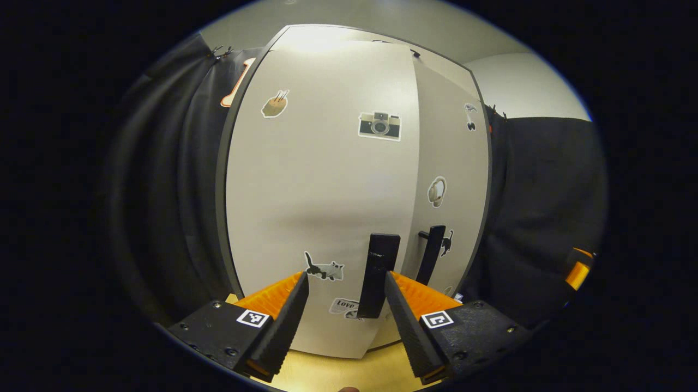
Operator: In the actual world, the point at (x=206, y=212) is how far from the point at (x=495, y=205) in meters?
Robot: roughly 1.248 m
Operator: Measure how much further back the point at (x=206, y=212) is relative to the point at (x=256, y=183). I need it in meters.
Robot: roughly 0.351 m
Operator: Estimate depth: the point at (x=275, y=230). I need it in meters.
Robot: roughly 0.156 m
Operator: Say whether the point at (x=495, y=205) sits closer to the lens than the point at (x=373, y=107) does.
Robot: no
Operator: Any idea how far the point at (x=275, y=230) is from the point at (x=256, y=183) in meters?
Robot: roughly 0.055 m
Operator: Which would the camera see as farther away: the point at (x=242, y=129) or the point at (x=214, y=254)?
Robot: the point at (x=214, y=254)
